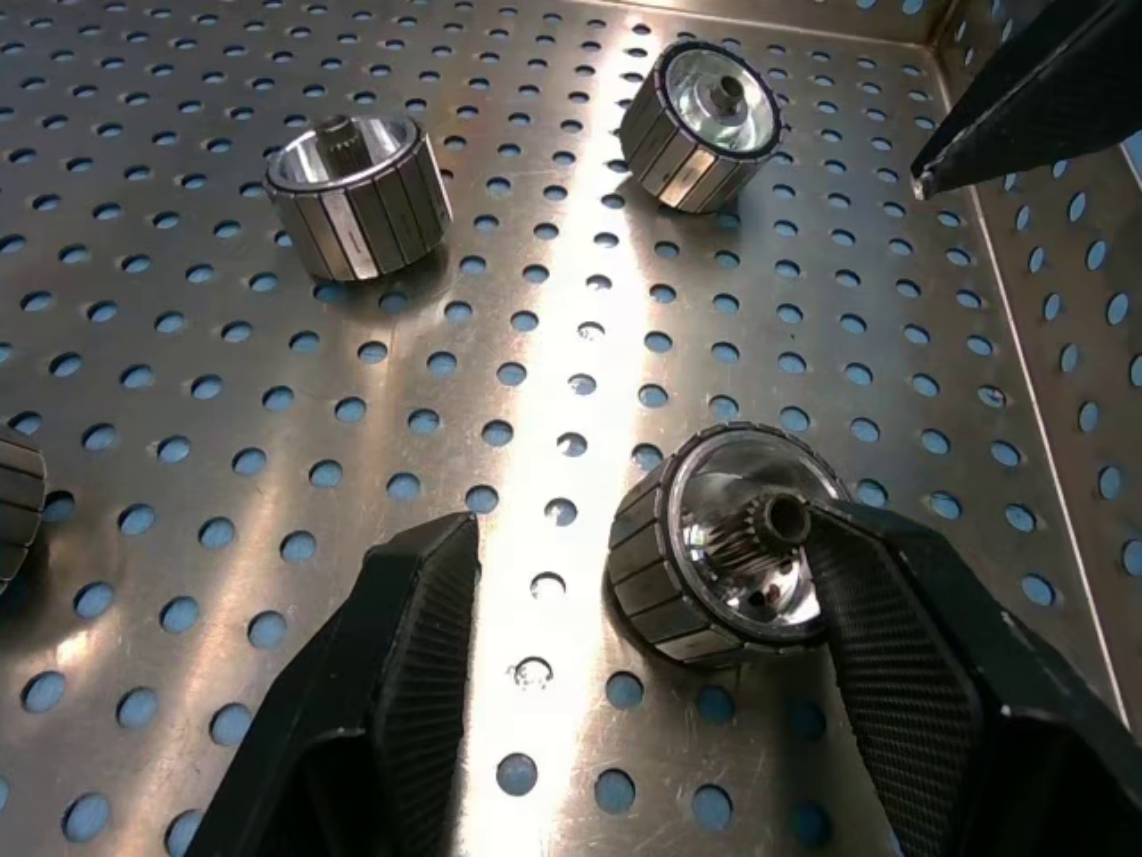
required jaw opening for the shiny ribbed roller at 700,129: 35mm
the shiny ribbed roller at 700,129 distance to camera: 169mm
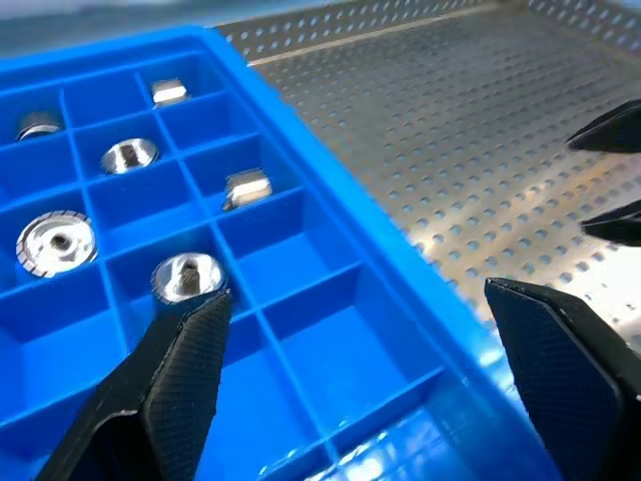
required jaw opening for the small shiny silver metal roller at 250,185: 24mm
the small shiny silver metal roller at 250,185 distance to camera: 211mm
